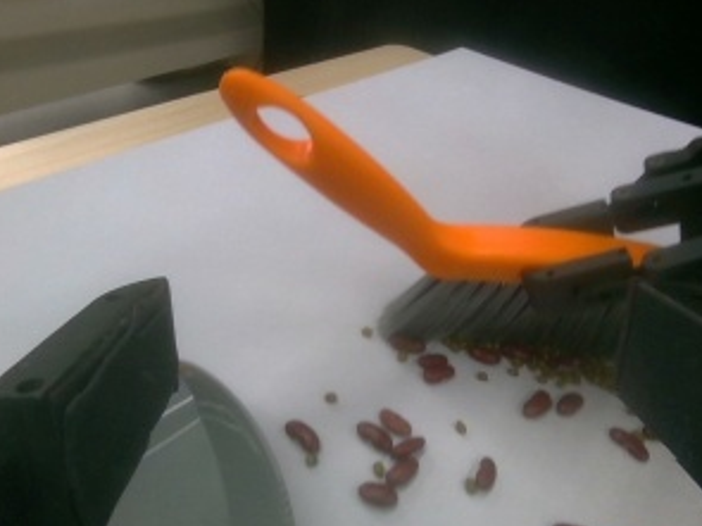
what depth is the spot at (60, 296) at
26.4cm.
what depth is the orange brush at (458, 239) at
20.9cm.
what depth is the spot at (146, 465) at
19.5cm.
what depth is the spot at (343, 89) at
51.2cm.
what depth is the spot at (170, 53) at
154.9cm.
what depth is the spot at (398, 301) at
26.2cm.
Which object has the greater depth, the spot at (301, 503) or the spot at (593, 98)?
The spot at (593, 98).
